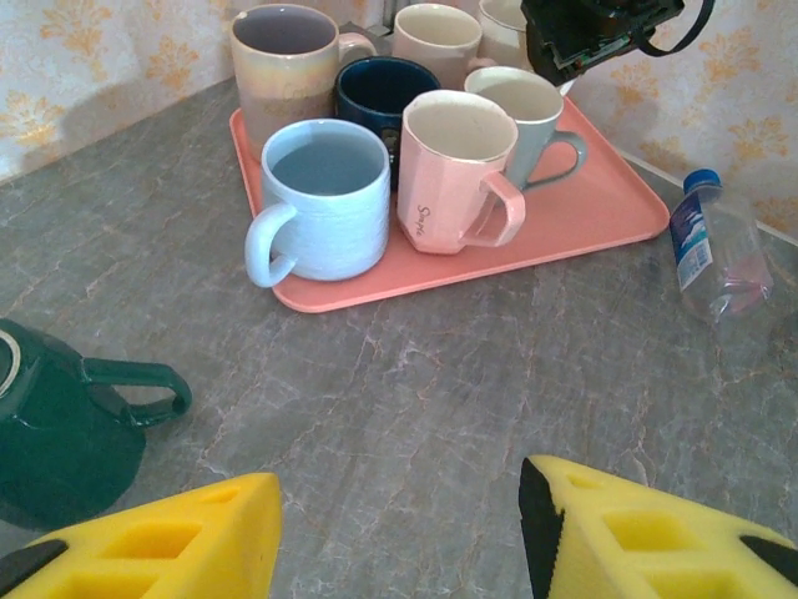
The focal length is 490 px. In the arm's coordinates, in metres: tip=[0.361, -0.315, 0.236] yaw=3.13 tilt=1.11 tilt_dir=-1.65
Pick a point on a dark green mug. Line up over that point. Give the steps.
Dark green mug: pixel (62, 431)
Going straight down, the gripper lands: below the picture
Error right in the picture ≈ -0.143 m
Error up in the picture ≈ 0.061 m
Picture right, in the arm's axes = (cos(yaw), sin(yaw)) = (cos(3.13), sin(3.13)) = (-1.000, 0.012)
Picture up, in the arm's axes = (-sin(yaw), cos(yaw)) = (-0.012, -1.000)
Move = error right × picture right + error up × picture up = -0.143 × (-1.000, 0.012) + 0.061 × (-0.012, -1.000) = (0.142, -0.063) m
Target = tip + move = (0.361, -0.315) + (0.142, -0.063) = (0.503, -0.378) m
Length of the move = √(0.142² + (-0.063)²) = 0.155 m
Already lined up (within 0.02 m)? 0.155 ≥ 0.02, so no
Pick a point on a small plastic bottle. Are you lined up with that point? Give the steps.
Small plastic bottle: pixel (711, 250)
Going straight down, the gripper lands: below the picture
Error right in the picture ≈ 0.271 m
Error up in the picture ≈ 0.239 m
Picture right, in the arm's axes = (cos(yaw), sin(yaw)) = (cos(3.13), sin(3.13)) = (-1.000, 0.012)
Picture up, in the arm's axes = (-sin(yaw), cos(yaw)) = (-0.012, -1.000)
Move = error right × picture right + error up × picture up = 0.271 × (-1.000, 0.012) + 0.239 × (-0.012, -1.000) = (-0.274, -0.236) m
Target = tip + move = (0.361, -0.315) + (-0.274, -0.236) = (0.087, -0.551) m
Length of the move = √((-0.274)² + (-0.236)²) = 0.362 m
Lined up (within 0.02 m)? 0.362 ≥ 0.02, so no
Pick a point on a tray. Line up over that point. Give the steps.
Tray: pixel (586, 206)
Going straight down, the gripper lands: below the picture
Error right in the picture ≈ 0.211 m
Error up in the picture ≈ 0.334 m
Picture right, in the arm's axes = (cos(yaw), sin(yaw)) = (cos(3.13), sin(3.13)) = (-1.000, 0.012)
Picture up, in the arm's axes = (-sin(yaw), cos(yaw)) = (-0.012, -1.000)
Move = error right × picture right + error up × picture up = 0.211 × (-1.000, 0.012) + 0.334 × (-0.012, -1.000) = (-0.215, -0.331) m
Target = tip + move = (0.361, -0.315) + (-0.215, -0.331) = (0.146, -0.646) m
Length of the move = √((-0.215)² + (-0.331)²) = 0.395 m
Already lined up (within 0.02 m)? 0.395 ≥ 0.02, so no
